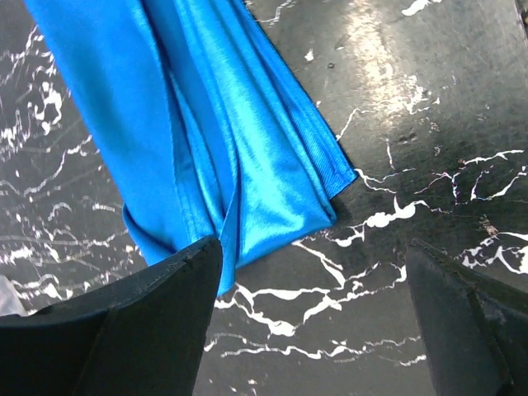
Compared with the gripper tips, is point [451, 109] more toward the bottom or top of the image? top
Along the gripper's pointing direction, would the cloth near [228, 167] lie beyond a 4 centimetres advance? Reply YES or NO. YES
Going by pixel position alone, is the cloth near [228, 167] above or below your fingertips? above
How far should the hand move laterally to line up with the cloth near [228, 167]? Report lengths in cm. left by 5
